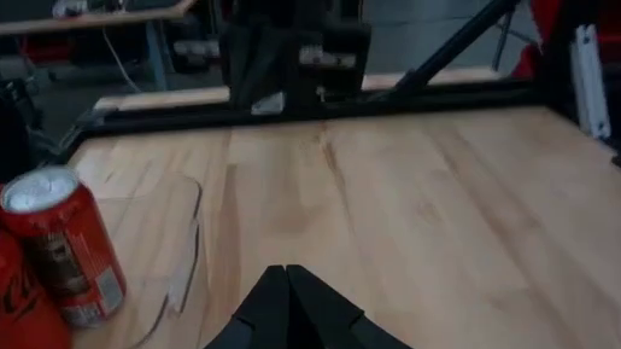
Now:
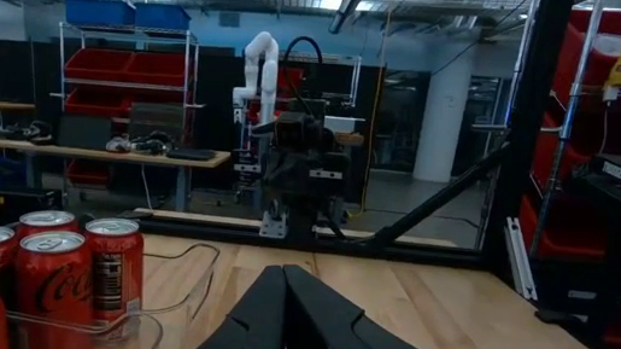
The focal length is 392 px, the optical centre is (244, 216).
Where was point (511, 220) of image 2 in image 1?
[583, 30]
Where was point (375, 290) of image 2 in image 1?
[407, 164]
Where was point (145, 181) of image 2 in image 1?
[111, 48]
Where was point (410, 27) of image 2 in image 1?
out of view
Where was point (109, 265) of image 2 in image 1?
[51, 247]
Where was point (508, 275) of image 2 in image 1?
[569, 106]
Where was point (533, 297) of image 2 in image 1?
[605, 134]
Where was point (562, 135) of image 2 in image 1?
out of view
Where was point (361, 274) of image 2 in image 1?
[385, 143]
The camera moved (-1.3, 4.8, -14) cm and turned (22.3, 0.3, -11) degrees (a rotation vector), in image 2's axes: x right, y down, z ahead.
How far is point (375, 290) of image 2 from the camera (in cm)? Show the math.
Same point in image 1: (407, 164)
Lens distortion: small
Without the rotation = (407, 164) rotated by (-22.3, -0.3, 11) degrees = (403, 352)
Shift in y = 352 - 290 = 62 px
Pixels from centre = 352 - 216 = 136 px
Depth = (focal length * move down - pixels from centre * move ahead) / shift = (392 * 4.8 - 136 * (-14)) / 62 = (1881.6 - (-1904)) / 62 = 3785.6 / 62 = 61.1 cm
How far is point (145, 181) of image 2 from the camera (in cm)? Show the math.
Same point in image 1: (111, 48)
Lens distortion: small
Without the rotation = (111, 48) rotated by (-22.3, -0.3, 11) degrees = (138, 189)
Shift in y = 189 - 181 = 8 px, too small to triangulate
Estimated depth ≈ 301.7 cm
